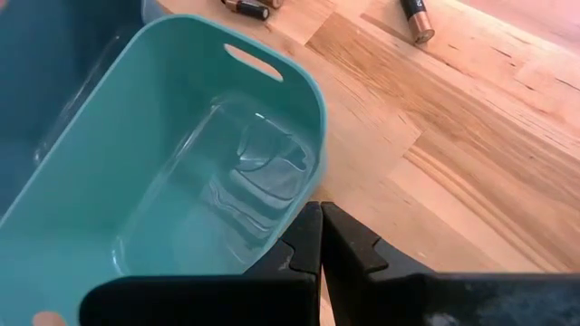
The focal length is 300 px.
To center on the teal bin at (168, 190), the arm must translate left.
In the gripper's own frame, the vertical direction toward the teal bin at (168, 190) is down.
